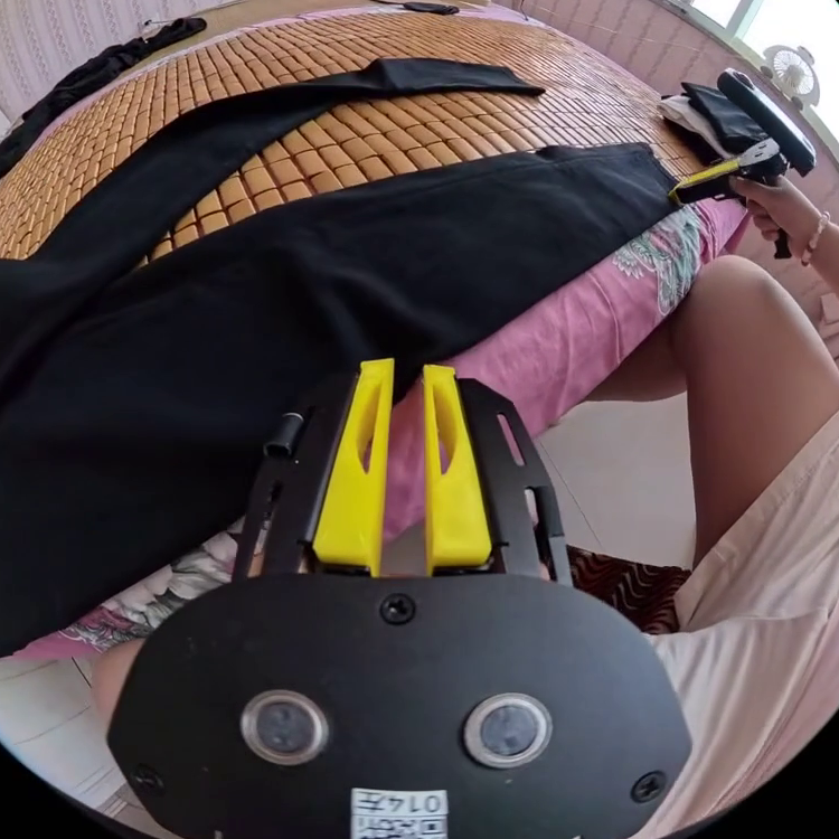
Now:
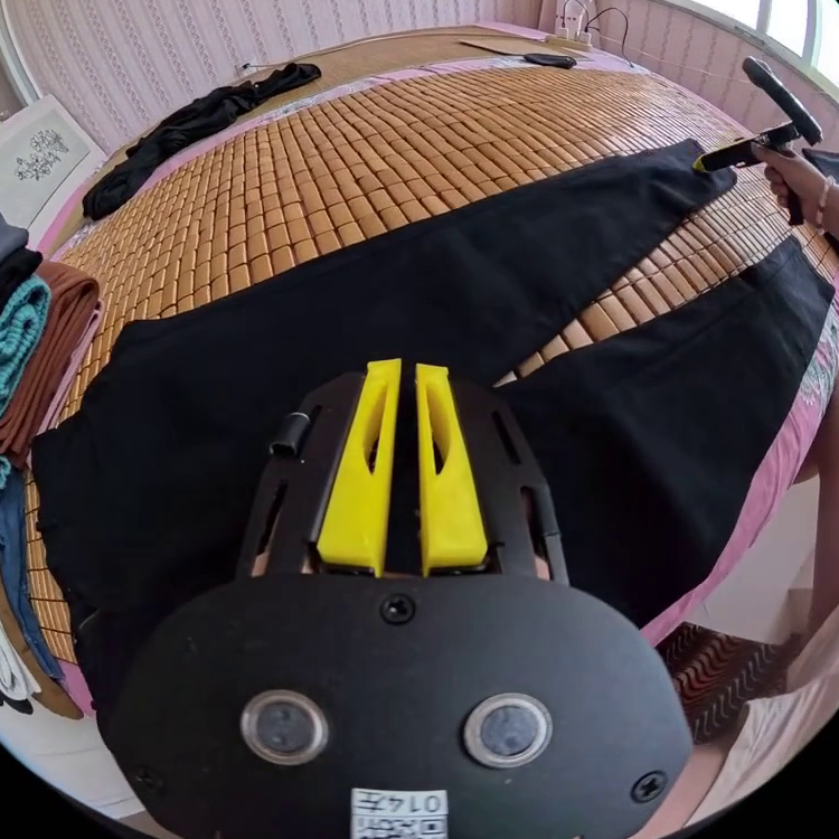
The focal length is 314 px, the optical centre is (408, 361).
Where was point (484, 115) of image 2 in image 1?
[319, 50]
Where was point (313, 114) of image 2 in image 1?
[178, 64]
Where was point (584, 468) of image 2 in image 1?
[257, 289]
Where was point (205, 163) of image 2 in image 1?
[81, 118]
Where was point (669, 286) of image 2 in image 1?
[427, 157]
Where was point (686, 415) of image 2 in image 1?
[393, 246]
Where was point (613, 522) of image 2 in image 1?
[280, 339]
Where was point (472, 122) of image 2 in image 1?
[303, 56]
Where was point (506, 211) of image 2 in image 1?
[281, 116]
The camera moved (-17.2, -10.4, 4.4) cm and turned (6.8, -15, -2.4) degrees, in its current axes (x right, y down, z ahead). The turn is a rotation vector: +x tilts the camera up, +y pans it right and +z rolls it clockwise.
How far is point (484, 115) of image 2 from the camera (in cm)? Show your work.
Match in image 1: (319, 50)
Lens distortion: too large to triangulate
Depth ~ 47.8 cm
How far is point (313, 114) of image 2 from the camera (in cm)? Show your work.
Match in image 1: (178, 64)
Lens distortion: too large to triangulate
Depth ~ 58.5 cm
